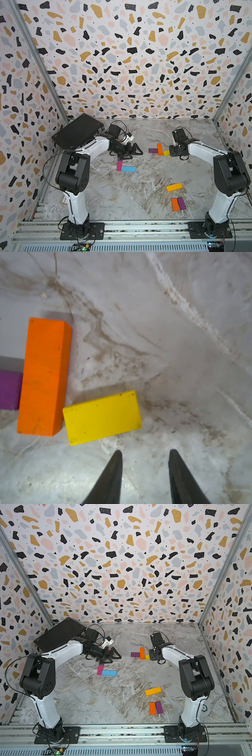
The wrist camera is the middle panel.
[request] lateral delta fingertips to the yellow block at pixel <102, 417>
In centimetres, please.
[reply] left: 3.7 centimetres
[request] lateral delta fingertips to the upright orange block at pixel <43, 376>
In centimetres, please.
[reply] left: 8.4 centimetres
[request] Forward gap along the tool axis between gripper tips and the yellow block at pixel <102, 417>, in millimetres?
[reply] 28 millimetres
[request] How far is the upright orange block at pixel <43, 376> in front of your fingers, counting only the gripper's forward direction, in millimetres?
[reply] 39 millimetres
